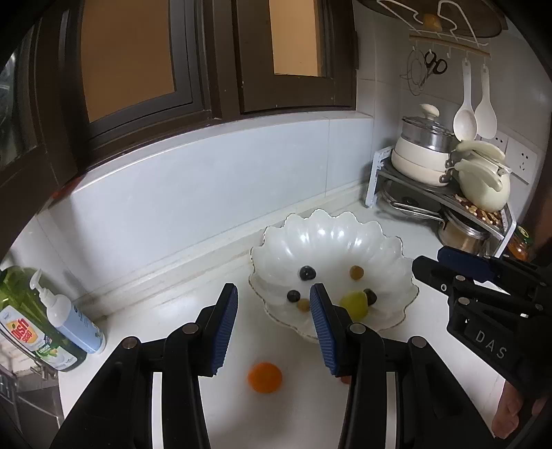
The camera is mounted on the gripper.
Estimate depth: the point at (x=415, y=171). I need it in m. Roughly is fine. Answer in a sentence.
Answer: The estimated depth of the point at (x=415, y=171) from the camera is 0.40 metres.
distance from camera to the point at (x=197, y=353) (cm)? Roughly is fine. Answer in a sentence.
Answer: From the lens, the point at (x=197, y=353) is about 7 centimetres away.
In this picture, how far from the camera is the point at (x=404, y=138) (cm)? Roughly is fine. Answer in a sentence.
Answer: In camera coordinates, the point at (x=404, y=138) has a depth of 40 centimetres.
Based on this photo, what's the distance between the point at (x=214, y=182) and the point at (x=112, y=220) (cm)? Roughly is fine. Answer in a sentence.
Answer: A straight line from the point at (x=214, y=182) to the point at (x=112, y=220) would be 19 centimetres long.
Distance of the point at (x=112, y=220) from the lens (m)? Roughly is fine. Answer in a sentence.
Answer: From the lens, the point at (x=112, y=220) is about 0.27 metres away.
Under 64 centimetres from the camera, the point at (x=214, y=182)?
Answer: yes
